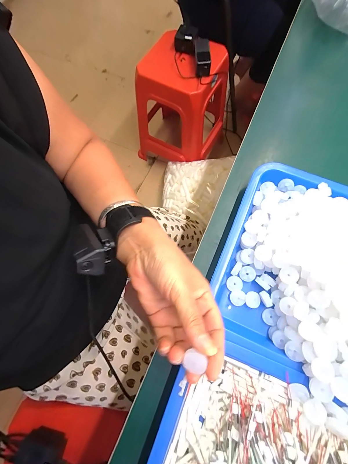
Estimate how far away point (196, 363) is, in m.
0.178
